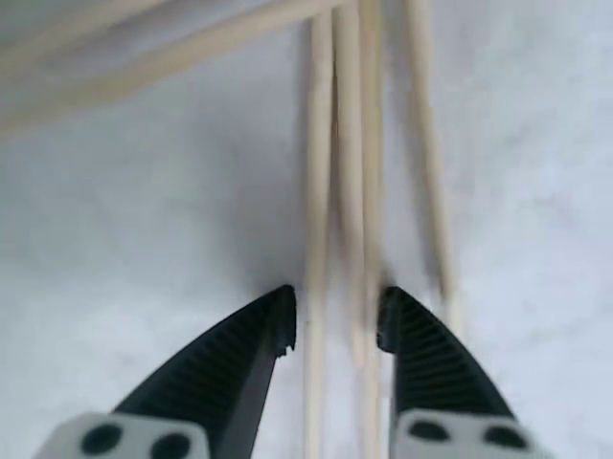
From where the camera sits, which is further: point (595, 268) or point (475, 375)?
point (595, 268)

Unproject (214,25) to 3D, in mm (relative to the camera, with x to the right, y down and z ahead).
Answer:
(-26, -52, 110)

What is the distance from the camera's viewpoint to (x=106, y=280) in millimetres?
139

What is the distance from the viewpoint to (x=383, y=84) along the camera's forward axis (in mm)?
115

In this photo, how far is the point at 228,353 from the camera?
0.334 feet

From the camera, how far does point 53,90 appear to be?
0.11 m

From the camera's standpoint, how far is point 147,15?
10.8 centimetres

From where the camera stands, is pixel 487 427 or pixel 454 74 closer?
pixel 487 427

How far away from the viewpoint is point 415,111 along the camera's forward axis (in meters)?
0.12

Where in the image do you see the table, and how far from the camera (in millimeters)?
(124,239), 133 millimeters

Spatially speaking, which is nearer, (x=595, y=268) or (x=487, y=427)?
(x=487, y=427)

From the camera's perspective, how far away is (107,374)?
15.4 centimetres

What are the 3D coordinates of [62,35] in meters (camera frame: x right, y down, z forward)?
(-0.063, -0.049, 0.108)

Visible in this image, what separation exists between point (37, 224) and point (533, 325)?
15.9 cm

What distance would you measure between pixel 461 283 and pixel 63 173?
0.405ft

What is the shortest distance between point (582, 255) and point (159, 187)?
0.13 meters

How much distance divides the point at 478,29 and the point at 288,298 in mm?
90

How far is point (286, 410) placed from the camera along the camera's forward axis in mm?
161
